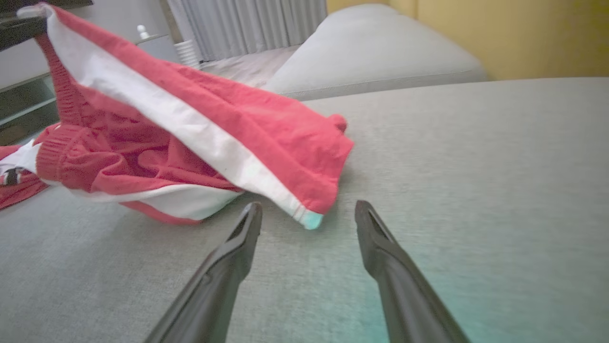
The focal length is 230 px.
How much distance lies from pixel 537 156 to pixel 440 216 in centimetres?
10.7

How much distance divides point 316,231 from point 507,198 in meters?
0.131

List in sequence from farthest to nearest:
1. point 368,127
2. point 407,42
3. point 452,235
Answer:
point 407,42
point 368,127
point 452,235

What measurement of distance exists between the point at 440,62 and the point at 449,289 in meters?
0.572

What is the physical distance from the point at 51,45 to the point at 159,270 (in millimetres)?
205

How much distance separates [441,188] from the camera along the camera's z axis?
0.558 ft

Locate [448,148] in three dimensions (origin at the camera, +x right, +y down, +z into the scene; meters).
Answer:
(0.125, -0.036, 0.202)

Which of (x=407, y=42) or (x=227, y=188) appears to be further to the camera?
(x=407, y=42)

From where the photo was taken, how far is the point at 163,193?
6.34 inches

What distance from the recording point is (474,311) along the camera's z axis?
114 millimetres

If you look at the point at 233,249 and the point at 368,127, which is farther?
the point at 368,127

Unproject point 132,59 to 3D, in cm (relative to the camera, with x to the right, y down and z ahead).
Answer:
(-13.6, -10.4, 18.0)

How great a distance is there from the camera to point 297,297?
0.136 meters

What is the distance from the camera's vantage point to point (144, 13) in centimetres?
263.2

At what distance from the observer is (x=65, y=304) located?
164 millimetres

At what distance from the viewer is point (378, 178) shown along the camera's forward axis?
0.620 feet

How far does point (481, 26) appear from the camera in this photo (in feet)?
1.938

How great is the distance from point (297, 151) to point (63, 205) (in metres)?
0.295

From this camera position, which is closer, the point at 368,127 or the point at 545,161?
the point at 545,161

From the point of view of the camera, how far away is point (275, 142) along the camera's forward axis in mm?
171

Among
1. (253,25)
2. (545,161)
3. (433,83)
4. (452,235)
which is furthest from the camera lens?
(253,25)

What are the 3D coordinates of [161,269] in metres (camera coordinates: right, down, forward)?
(-0.104, 0.057, 0.168)

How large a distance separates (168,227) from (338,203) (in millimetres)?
142
